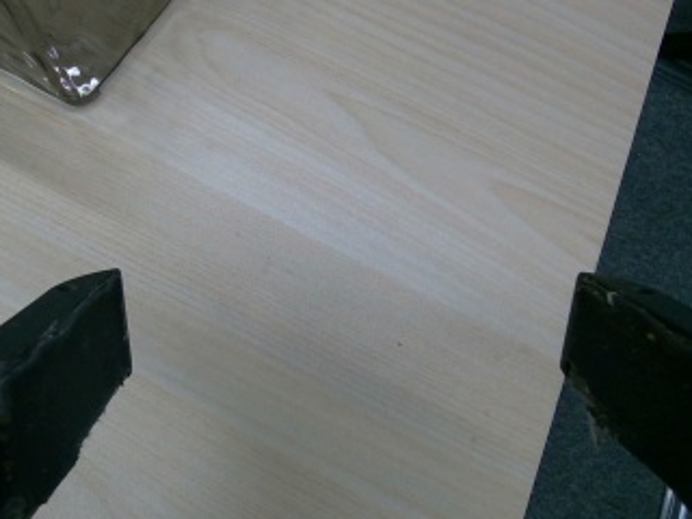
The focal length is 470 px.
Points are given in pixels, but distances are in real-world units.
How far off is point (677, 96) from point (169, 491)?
4.345 feet

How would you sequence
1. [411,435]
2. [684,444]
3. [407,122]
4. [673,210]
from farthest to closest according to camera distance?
[673,210] → [407,122] → [411,435] → [684,444]

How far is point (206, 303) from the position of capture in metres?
0.183

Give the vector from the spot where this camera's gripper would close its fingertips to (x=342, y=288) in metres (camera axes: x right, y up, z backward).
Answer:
(0.000, -0.006, -0.083)

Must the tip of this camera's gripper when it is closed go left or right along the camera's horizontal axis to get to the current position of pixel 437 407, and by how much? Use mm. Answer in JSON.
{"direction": "right", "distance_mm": 37}

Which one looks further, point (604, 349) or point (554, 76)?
point (554, 76)

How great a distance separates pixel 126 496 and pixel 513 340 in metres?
0.162

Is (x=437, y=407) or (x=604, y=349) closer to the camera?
(x=604, y=349)

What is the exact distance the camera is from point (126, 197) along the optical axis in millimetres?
189

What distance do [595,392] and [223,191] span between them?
0.156 metres

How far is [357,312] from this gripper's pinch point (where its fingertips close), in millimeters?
83

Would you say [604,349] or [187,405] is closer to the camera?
[604,349]

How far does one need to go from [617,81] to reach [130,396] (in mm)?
279

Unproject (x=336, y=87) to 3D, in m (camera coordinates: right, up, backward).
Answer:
(-0.005, 0.082, -0.224)

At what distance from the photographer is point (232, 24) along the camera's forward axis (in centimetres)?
22.4

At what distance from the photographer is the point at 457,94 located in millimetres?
236

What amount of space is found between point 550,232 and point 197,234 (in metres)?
0.157

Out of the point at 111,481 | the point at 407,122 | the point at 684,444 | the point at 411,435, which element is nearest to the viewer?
the point at 684,444

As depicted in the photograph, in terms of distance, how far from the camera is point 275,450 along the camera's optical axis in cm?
17.3

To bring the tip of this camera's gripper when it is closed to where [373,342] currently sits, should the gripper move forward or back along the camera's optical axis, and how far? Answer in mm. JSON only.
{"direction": "forward", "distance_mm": 79}

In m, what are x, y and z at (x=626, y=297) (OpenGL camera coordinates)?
(0.047, -0.006, -0.083)

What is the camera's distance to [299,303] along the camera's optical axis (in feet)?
0.626

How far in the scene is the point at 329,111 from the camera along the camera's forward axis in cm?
22.0

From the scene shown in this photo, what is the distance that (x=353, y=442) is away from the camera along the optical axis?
18.0 centimetres

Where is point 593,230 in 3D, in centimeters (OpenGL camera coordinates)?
(11.4, 1.4, -22.7)

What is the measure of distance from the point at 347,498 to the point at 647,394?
0.125 m

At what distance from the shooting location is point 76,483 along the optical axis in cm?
15.7
